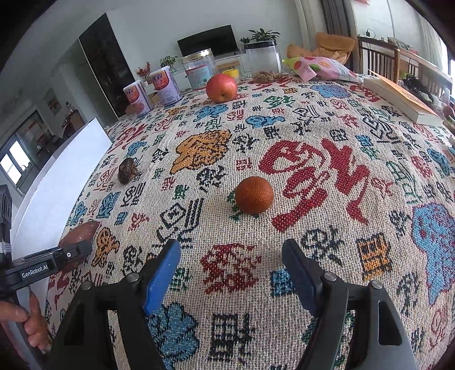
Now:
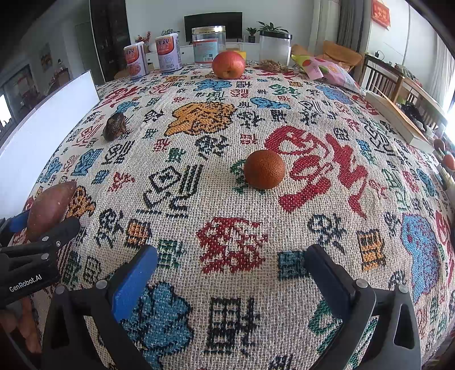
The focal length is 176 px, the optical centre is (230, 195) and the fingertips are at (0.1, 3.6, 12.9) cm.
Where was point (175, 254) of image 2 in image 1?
[183, 279]
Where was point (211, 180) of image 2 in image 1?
[211, 212]
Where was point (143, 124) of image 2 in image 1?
[151, 164]
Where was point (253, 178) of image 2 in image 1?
[242, 206]
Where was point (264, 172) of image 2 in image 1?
[251, 199]
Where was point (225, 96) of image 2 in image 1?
[221, 122]
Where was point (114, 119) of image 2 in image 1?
[124, 165]
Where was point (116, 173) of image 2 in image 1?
[133, 214]
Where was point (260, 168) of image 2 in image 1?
[248, 196]
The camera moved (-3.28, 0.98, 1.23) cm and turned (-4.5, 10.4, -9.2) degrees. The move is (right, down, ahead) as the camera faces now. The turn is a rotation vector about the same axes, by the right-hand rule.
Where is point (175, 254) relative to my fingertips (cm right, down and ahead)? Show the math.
Match in image 1: (183, 279)
Lens distortion: significant, but it mostly cancels in the depth
Without the rotation = (183, 279) rotated by (4.5, -10.4, 9.2) degrees = (136, 257)
Parallax in x = 136 - 175 = -39 px
Pixels from centre = 136 - 230 = -94 px
Depth = (focal length * move right - pixels from centre * move ahead) / parallax = (176 * (-3.28) - (-94) * 1.23) / (-39) = (-577.28 - (-115.62)) / (-39) = -461.66 / (-39) = 11.8 cm
Right of the camera: about -4.0 cm
Down from the camera: about 4.3 cm
Offset = (right, down, depth) - fingertips = (-4.0, 4.3, 11.8) - (0.1, 3.6, 12.9) = (-4.1, 0.7, -1.1) cm
Between the fingers? maybe
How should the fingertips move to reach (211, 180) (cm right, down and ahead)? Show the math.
Match in image 1: (211, 212)
Lens distortion: small
Without the rotation = (211, 212) rotated by (4.5, -10.4, 9.2) degrees = (176, 193)
Parallax in x = 176 - 211 = -35 px
Pixels from centre = 176 - 230 = -54 px
Depth = (focal length * move right - pixels from centre * move ahead) / parallax = (176 * (-3.28) - (-54) * 1.23) / (-35) = (-577.28 - (-66.42)) / (-35) = -510.86 / (-35) = 14.6 cm
Right of the camera = (x - centre x) * depth / focal length = (211 - 230) * 14.6 / 176 = -1.6 cm
Down from the camera = (y - centre y) * depth / focal length = (180 - 195) * 14.6 / 176 = -1.2 cm
Offset = (right, down, depth) - fingertips = (-1.6, -1.2, 14.6) - (0.1, 3.6, 12.9) = (-1.7, -4.8, 1.7) cm
Between the fingers? no
